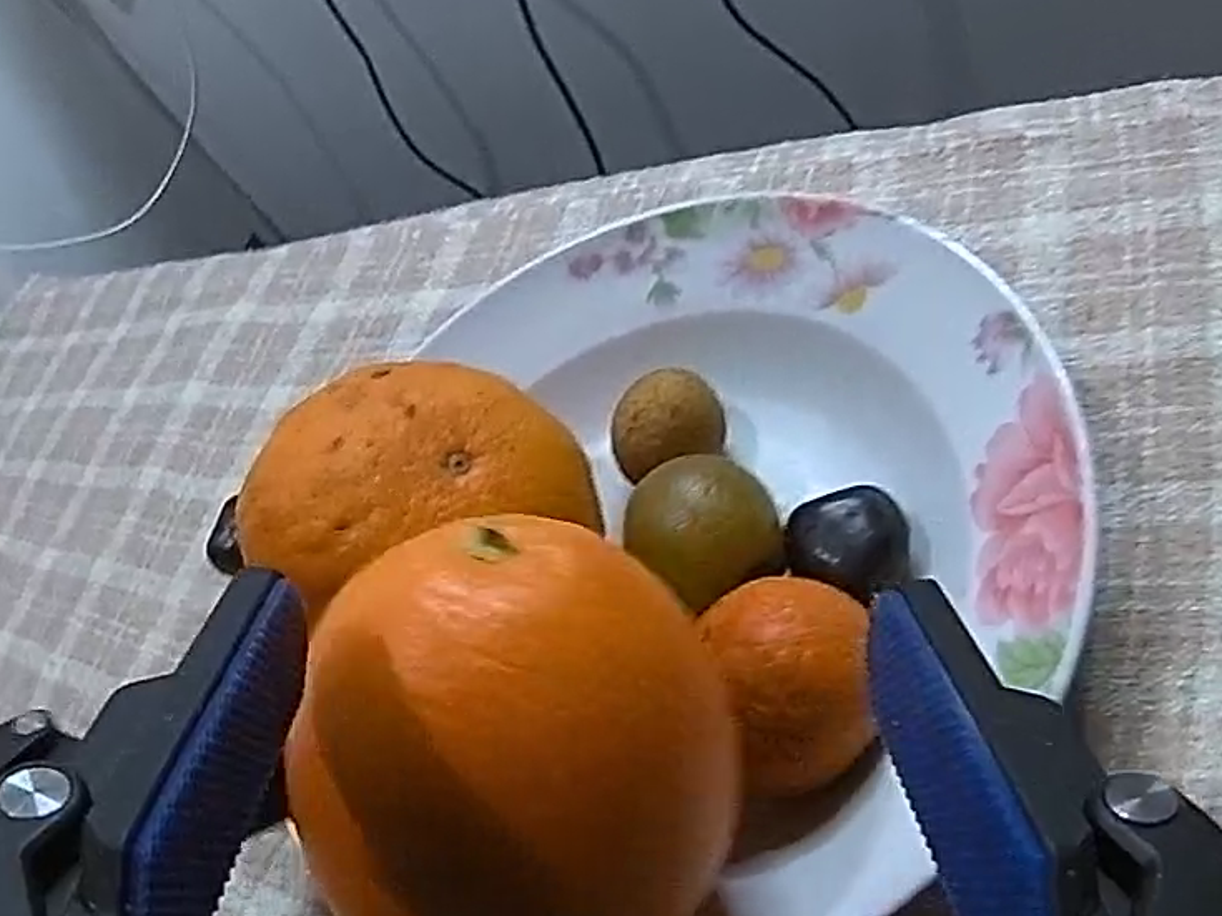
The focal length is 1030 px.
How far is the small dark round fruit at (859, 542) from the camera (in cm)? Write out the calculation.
Real span ≈ 2.3 cm
Opposite edges: (785, 542), (910, 542)
Apparent span = 910 - 785 = 125 px
Distance = focal length × real span / apparent span = 1030 × 2.3 / 125 = 19.0 cm
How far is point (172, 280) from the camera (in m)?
0.45
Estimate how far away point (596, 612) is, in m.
0.13
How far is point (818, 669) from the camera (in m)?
0.15
